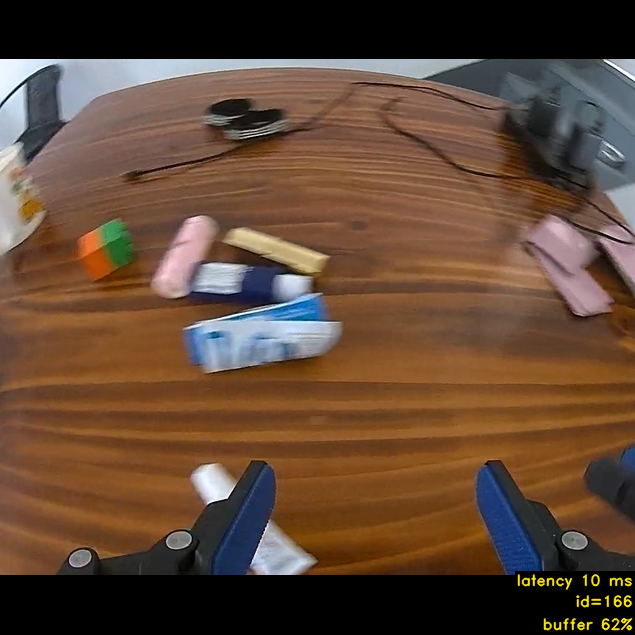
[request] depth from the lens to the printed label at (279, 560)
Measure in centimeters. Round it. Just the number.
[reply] 16
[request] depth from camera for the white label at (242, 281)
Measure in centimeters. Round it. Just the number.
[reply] 26
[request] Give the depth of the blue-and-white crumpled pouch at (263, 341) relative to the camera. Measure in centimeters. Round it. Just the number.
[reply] 22
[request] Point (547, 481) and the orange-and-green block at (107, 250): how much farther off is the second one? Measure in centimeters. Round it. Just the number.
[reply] 8
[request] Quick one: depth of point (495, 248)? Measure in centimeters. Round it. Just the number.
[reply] 33
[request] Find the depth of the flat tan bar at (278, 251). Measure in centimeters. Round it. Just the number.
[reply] 28
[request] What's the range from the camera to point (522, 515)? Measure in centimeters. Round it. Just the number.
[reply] 7
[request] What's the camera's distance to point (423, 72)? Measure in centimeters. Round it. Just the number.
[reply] 155
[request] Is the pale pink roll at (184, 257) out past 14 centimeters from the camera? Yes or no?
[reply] Yes
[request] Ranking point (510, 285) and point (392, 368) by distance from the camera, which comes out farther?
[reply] point (510, 285)
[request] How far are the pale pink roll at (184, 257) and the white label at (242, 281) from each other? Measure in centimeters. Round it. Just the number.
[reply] 6
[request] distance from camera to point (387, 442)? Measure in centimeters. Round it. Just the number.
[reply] 22
